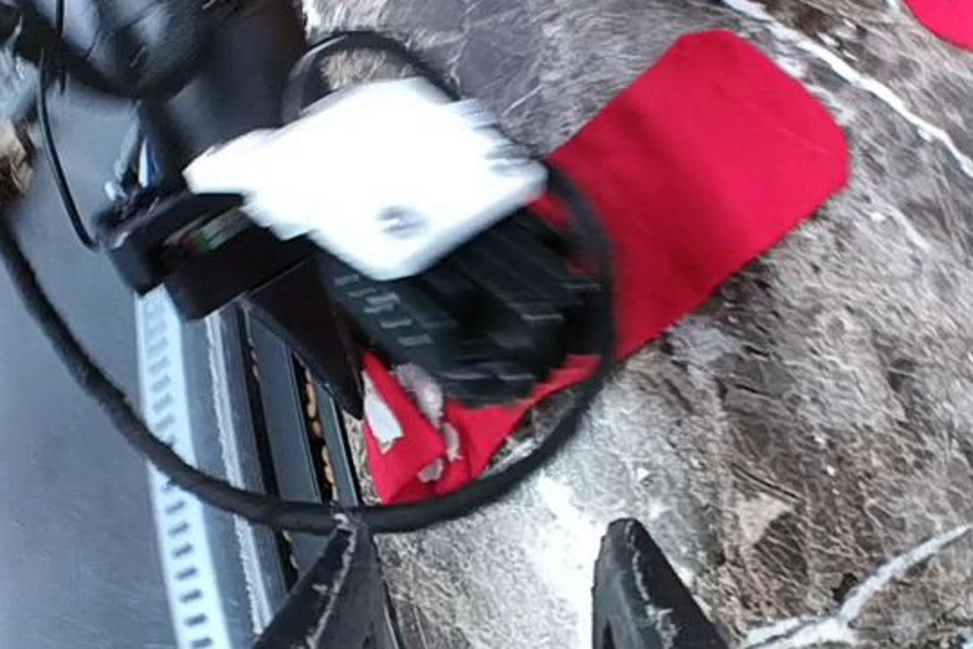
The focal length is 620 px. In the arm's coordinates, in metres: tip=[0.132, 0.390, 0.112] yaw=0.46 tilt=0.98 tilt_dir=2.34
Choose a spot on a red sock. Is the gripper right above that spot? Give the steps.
Red sock: at (712, 154)
Going straight down, the gripper lands at: (642, 535)
Gap right in the image ≈ 0.034 m
Gap up in the image ≈ 0.117 m
Image right, in the arm's axes = (cos(yaw), sin(yaw)) = (cos(0.46), sin(0.46)) = (0.896, 0.444)
Image up, in the arm's axes = (-sin(yaw), cos(yaw)) = (-0.444, 0.896)
Move = gap right · image right + gap up · image up = 0.034 · (0.896, 0.444) + 0.117 · (-0.444, 0.896) = (-0.021, 0.120) m
Target = tip + move = (0.132, 0.390) + (-0.021, 0.120) = (0.111, 0.510) m
Distance to move = √((-0.021)² + 0.120²) = 0.122 m
Lined up (within 0.02 m)? 0.122 ≥ 0.02, so no
